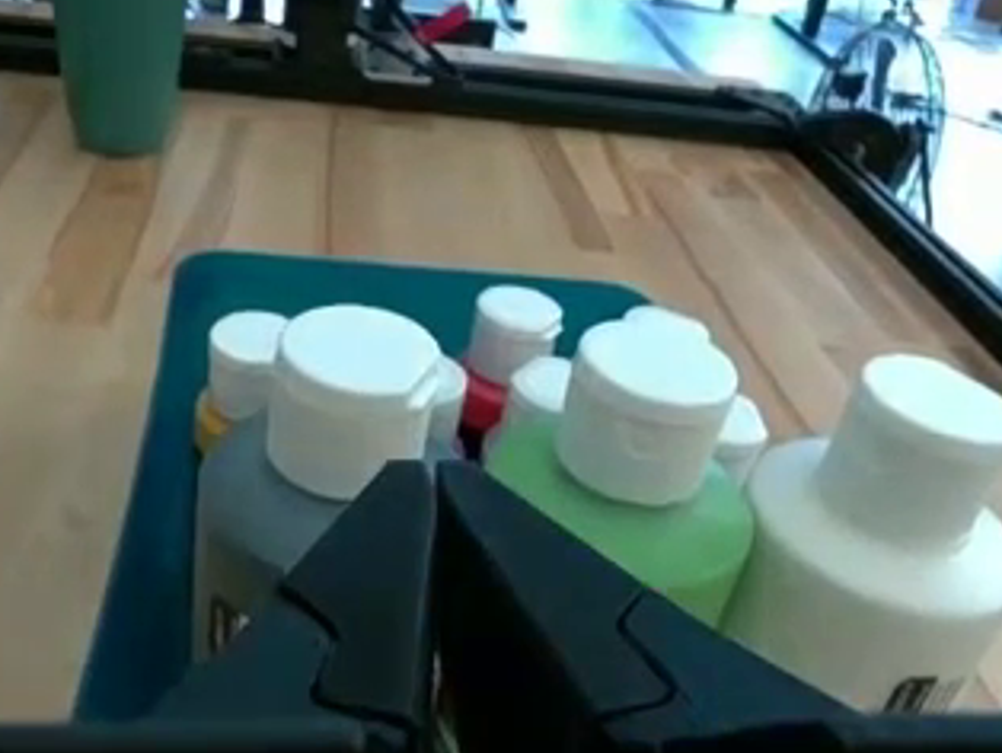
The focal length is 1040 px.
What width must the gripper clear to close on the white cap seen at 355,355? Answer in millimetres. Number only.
25
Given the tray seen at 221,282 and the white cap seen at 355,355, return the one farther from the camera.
tray
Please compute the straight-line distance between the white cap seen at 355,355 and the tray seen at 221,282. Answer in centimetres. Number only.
24.0
